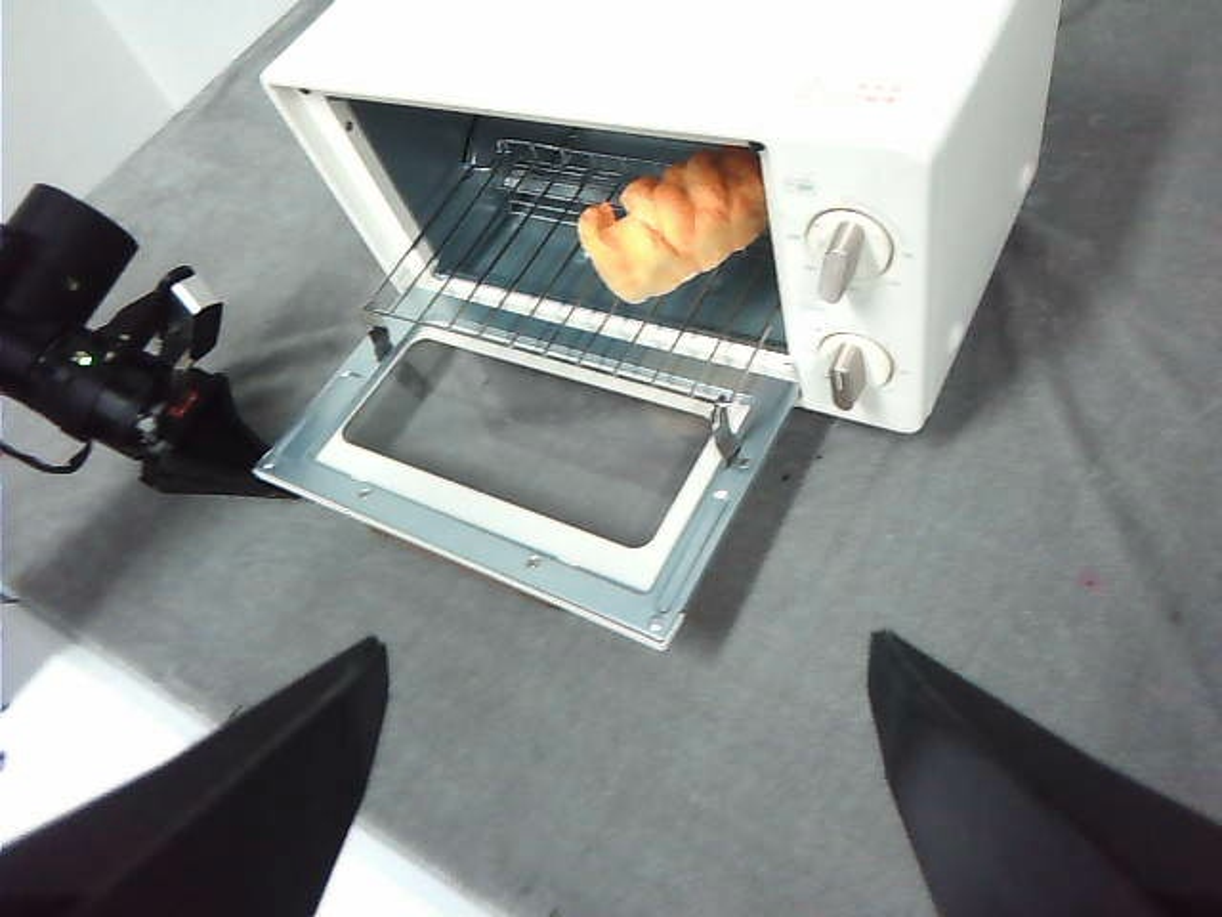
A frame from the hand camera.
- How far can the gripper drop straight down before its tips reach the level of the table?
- Approx. 296 mm.
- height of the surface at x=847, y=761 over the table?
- Approx. 0 mm.
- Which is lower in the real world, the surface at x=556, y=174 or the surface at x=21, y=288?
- The surface at x=556, y=174.
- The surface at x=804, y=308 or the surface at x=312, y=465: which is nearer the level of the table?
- The surface at x=312, y=465.
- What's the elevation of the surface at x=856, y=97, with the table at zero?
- Approx. 204 mm.
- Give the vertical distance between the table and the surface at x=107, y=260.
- Approx. 151 mm.
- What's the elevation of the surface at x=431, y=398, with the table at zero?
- Approx. 0 mm.
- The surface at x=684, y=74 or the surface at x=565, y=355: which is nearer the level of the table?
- The surface at x=565, y=355.
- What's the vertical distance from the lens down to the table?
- Approx. 411 mm.
